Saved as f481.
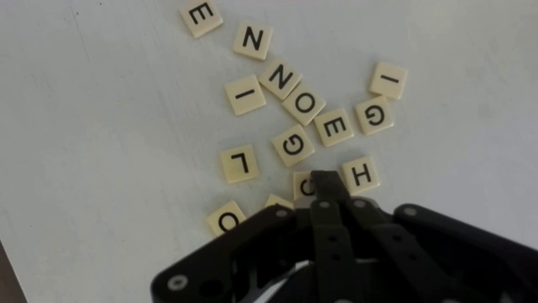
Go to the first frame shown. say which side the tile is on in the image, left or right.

right

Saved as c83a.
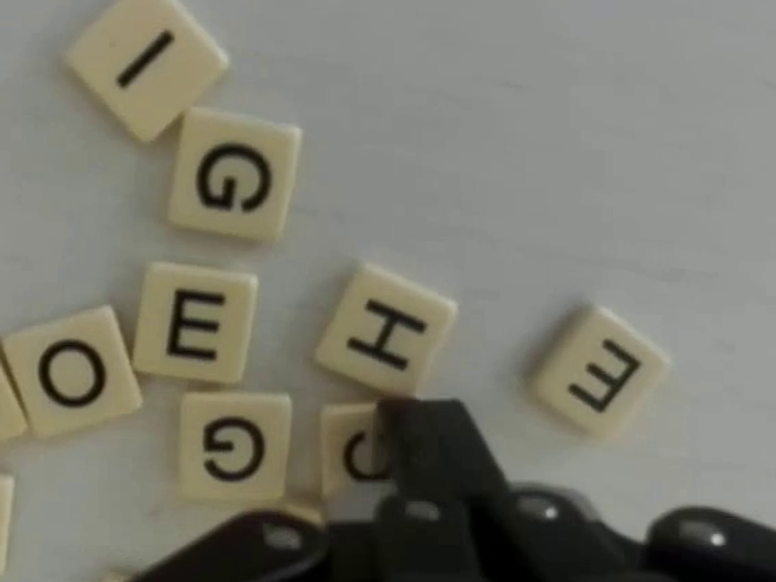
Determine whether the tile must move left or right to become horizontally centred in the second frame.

right

